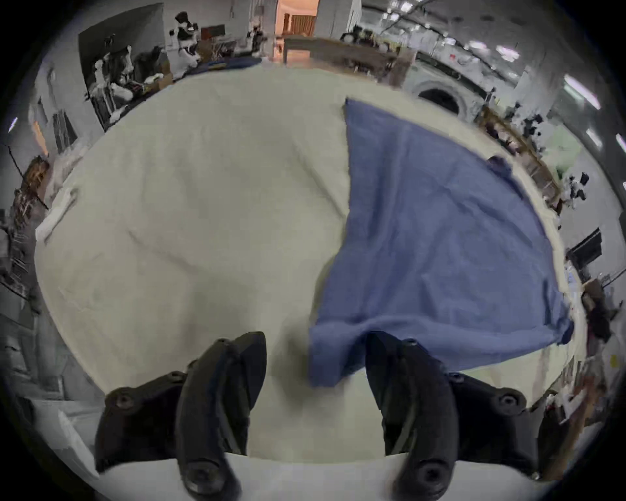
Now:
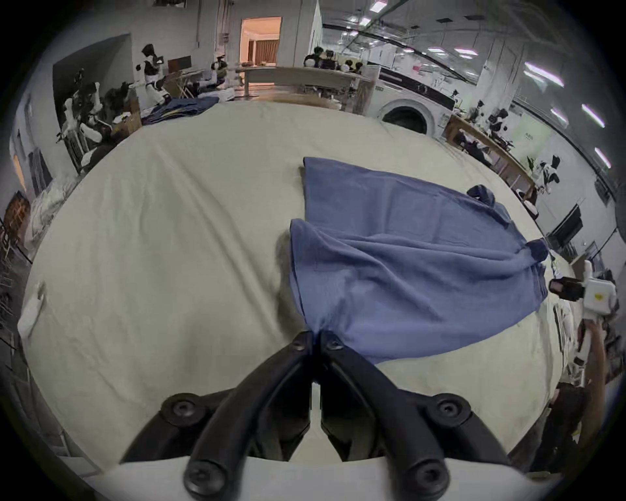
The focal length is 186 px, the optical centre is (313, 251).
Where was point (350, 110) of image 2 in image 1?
[386, 83]
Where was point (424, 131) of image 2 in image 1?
[456, 113]
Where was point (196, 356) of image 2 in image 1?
[242, 201]
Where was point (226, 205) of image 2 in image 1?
[280, 118]
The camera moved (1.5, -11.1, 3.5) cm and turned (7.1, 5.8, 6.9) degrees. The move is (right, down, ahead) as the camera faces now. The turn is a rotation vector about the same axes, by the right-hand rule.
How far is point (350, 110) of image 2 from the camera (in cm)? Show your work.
Same point in image 1: (386, 83)
Lens distortion: too large to triangulate
Depth by eye ≈ 115.2 cm
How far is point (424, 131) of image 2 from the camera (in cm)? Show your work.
Same point in image 1: (456, 113)
Lens distortion: too large to triangulate
Depth by eye ≈ 98.3 cm
